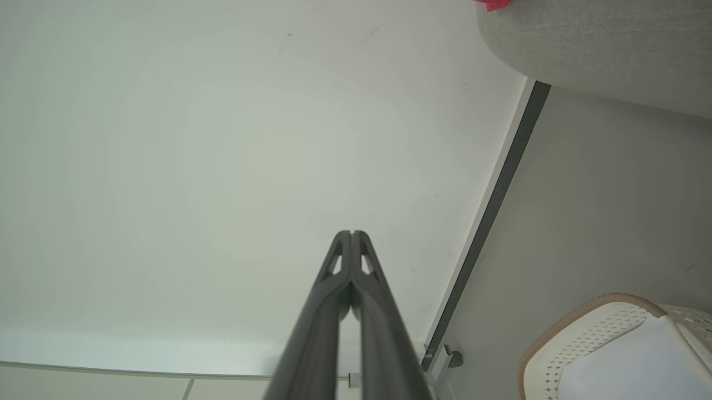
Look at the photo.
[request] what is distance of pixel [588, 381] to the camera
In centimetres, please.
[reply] ~43 cm.
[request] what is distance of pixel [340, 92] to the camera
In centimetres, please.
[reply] ~61 cm.
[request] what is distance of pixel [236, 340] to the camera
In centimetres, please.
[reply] ~104 cm.
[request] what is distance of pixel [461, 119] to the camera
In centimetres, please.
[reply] ~66 cm.
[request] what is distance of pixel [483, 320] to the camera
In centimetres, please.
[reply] ~84 cm.
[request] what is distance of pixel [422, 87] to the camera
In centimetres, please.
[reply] ~61 cm.
